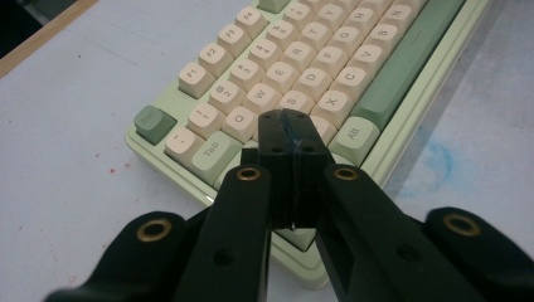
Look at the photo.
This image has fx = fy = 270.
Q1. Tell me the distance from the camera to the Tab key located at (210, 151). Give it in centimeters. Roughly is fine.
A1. 14 centimetres.

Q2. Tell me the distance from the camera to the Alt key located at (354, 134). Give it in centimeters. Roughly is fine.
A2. 13 centimetres.

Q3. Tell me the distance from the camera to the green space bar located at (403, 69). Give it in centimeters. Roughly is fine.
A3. 15 centimetres.

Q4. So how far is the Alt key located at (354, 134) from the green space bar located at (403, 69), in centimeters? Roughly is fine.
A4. 5 centimetres.

